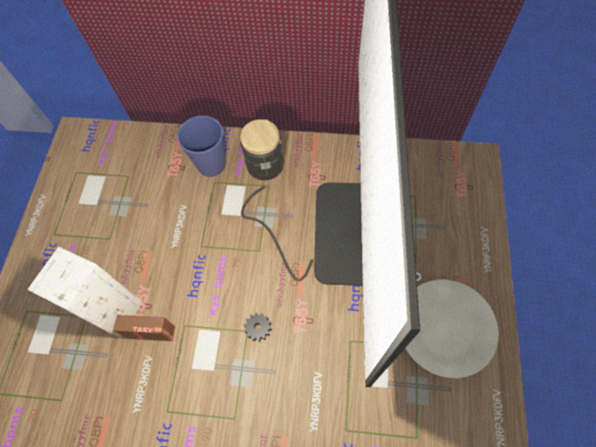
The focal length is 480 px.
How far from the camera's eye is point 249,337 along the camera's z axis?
86.5 centimetres

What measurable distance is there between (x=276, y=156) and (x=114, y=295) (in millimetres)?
393

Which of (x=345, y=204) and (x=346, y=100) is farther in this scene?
(x=346, y=100)

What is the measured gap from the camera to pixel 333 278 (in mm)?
904

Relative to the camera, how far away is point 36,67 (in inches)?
89.59

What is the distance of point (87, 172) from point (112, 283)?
1.187ft

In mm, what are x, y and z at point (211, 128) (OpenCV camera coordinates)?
(-178, -195, 974)

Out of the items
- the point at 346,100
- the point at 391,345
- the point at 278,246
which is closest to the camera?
the point at 391,345

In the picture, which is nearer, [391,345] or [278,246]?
[391,345]

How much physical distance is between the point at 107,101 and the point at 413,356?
1891 mm

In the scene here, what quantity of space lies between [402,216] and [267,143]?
564mm

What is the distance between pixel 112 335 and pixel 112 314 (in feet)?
0.28

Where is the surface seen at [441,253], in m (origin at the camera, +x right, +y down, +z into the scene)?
(0.280, 0.059, 0.925)

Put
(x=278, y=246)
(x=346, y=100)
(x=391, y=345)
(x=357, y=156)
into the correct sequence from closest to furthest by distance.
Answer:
(x=391, y=345) → (x=278, y=246) → (x=357, y=156) → (x=346, y=100)

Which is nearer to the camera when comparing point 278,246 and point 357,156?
point 278,246

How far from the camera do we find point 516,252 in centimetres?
178.7

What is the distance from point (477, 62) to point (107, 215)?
2.977ft

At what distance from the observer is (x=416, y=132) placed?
139.4 cm

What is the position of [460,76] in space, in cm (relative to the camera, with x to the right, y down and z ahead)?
(40.3, -36.4, 116.9)

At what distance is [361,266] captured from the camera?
0.91 m

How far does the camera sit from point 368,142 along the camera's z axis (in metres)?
0.70

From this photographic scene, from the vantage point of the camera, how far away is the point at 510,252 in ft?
5.86

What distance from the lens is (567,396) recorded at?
1572mm
